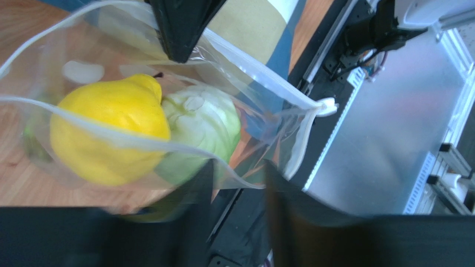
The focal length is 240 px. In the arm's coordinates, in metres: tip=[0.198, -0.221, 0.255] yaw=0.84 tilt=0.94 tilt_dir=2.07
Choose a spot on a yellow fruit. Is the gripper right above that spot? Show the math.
Yellow fruit: pixel (119, 103)
Going straight down, the gripper lands at: (173, 146)
Offset right in the picture ≈ -0.068 m
Offset up in the picture ≈ 0.037 m
Picture right, in the arm's axes = (cos(yaw), sin(yaw)) = (cos(0.84), sin(0.84)) = (0.667, 0.745)
Picture up, in the arm's axes = (-sin(yaw), cos(yaw)) = (-0.745, 0.667)
Move = offset right · picture right + offset up · picture up = -0.068 · (0.667, 0.745) + 0.037 · (-0.745, 0.667) = (-0.073, -0.026) m
Goal = tip + move = (0.198, -0.221) + (-0.073, -0.026) = (0.125, -0.247) m
Distance to move = √((-0.073)² + (-0.026)²) = 0.077 m
Lined up (within 0.02 m)? 0.077 ≥ 0.02, so no
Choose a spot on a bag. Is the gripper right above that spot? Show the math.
Bag: pixel (112, 49)
Going straight down, the gripper lands at: (173, 146)
Offset right in the picture ≈ -0.084 m
Offset up in the picture ≈ 0.131 m
Picture right, in the arm's axes = (cos(yaw), sin(yaw)) = (cos(0.84), sin(0.84)) = (0.667, 0.745)
Picture up, in the arm's axes = (-sin(yaw), cos(yaw)) = (-0.745, 0.667)
Move = offset right · picture right + offset up · picture up = -0.084 · (0.667, 0.745) + 0.131 · (-0.745, 0.667) = (-0.154, 0.025) m
Goal = tip + move = (0.198, -0.221) + (-0.154, 0.025) = (0.044, -0.196) m
Distance to move = √((-0.154)² + 0.025²) = 0.156 m
Lined up (within 0.02 m)? 0.156 ≥ 0.02, so no
